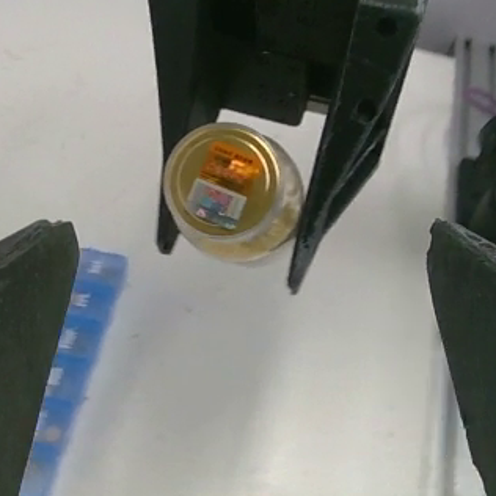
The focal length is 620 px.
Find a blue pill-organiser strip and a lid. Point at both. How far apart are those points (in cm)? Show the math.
Blue pill-organiser strip: pixel (101, 275), depth ≈ 44.2 cm
Lid: pixel (223, 170), depth ≈ 20.3 cm
Offset across the image ≈ 12.6 cm
Depth offset = 44.2 - 20.3 = 23.9 cm
Total distance = sqrt(offset across the image^2 + depth offset^2) = sqrt(12.6^2 + 23.9^2) = 27.0 cm
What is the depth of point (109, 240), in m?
0.488
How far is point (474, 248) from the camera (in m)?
0.120
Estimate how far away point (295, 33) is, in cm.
24.1
